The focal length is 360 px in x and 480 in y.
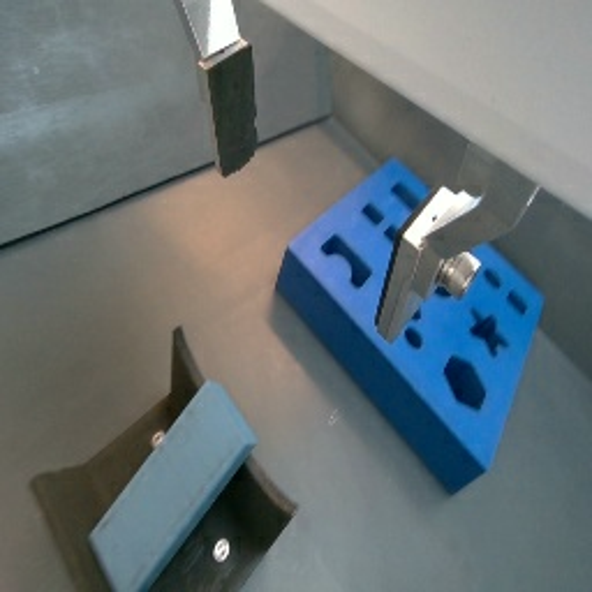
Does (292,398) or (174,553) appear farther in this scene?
(292,398)

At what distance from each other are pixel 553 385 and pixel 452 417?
8.92 inches

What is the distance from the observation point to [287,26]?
532 millimetres

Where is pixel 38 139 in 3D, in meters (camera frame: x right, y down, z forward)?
(-0.234, -0.109, 0.333)

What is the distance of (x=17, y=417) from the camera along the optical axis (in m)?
0.26

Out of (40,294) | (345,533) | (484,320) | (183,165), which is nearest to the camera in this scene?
(345,533)

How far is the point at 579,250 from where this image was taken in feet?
1.45

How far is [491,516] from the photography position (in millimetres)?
330

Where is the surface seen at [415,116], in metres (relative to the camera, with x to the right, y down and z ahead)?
(0.184, -0.197, 0.525)

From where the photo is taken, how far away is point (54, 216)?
1.130 feet

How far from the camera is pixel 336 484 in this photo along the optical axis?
306 mm

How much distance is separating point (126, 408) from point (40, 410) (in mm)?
60

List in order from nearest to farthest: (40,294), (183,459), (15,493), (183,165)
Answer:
1. (183,459)
2. (15,493)
3. (40,294)
4. (183,165)

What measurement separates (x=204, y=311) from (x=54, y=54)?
23.1 centimetres

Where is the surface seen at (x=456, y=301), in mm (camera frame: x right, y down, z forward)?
(178, 5, 383)

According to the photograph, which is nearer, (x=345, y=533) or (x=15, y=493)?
(x=15, y=493)

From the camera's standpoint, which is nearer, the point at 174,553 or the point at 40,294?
the point at 174,553

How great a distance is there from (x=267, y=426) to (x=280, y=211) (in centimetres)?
21.8

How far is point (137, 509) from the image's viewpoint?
21.5 centimetres

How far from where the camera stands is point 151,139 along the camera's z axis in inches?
15.88

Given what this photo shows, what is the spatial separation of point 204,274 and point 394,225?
0.717 feet

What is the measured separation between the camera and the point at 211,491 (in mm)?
211

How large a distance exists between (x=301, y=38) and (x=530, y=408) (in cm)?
49.1
